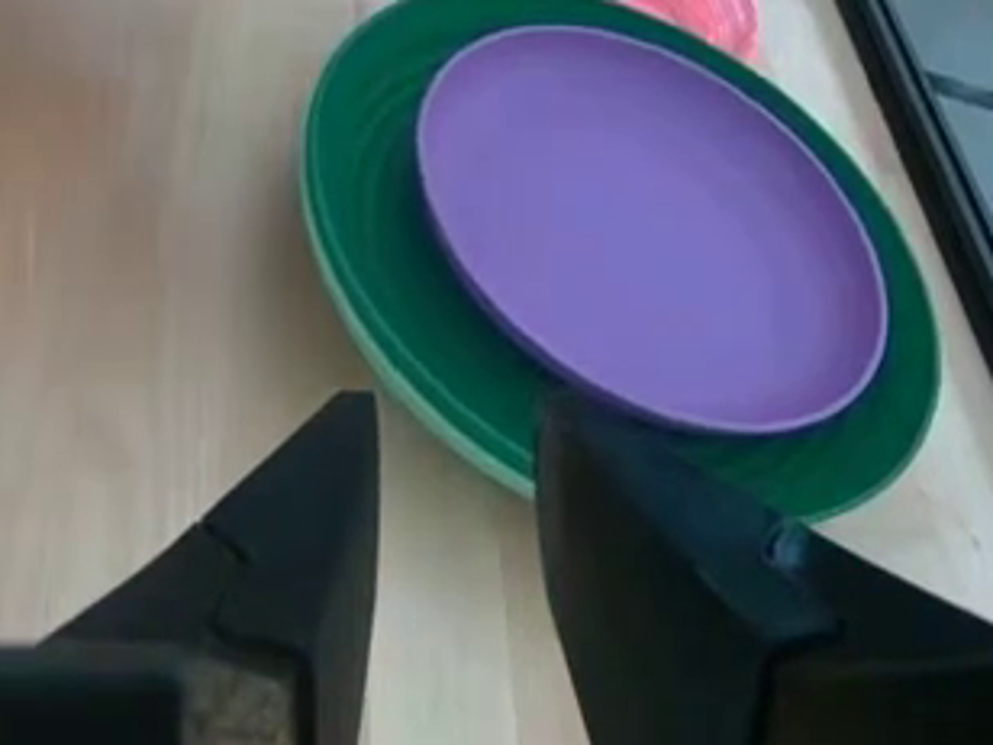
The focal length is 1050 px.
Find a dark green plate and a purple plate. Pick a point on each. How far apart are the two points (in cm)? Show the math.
Dark green plate: pixel (456, 372), depth: about 32.3 cm
Purple plate: pixel (649, 227), depth: about 41.7 cm
Difference across the image: about 9.9 cm
Depth difference = 41.7 - 32.3 = 9.4 cm
Straight-line distance = sqrt(difference across the image^2 + depth difference^2) = sqrt(9.9^2 + 9.4^2) = 13.7 cm
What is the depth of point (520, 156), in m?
0.417
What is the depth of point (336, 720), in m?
0.073
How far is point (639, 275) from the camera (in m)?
0.399
